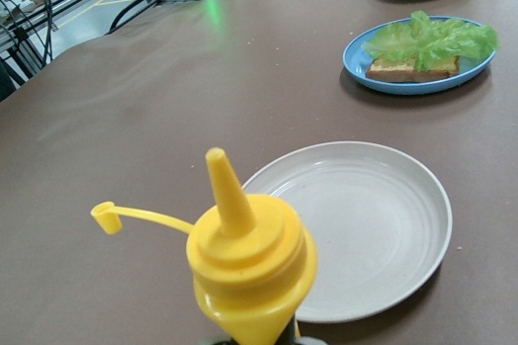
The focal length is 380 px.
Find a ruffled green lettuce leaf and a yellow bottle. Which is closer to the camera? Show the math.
Ruffled green lettuce leaf: pixel (422, 39), depth ≈ 50.3 cm
Yellow bottle: pixel (250, 247), depth ≈ 11.5 cm
Depths: 11.5 < 50.3
Closer to the camera: yellow bottle
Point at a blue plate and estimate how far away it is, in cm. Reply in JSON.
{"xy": [356, 58], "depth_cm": 55.0}
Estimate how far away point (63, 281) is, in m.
0.377
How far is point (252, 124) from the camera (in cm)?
51.1
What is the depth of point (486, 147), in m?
0.390
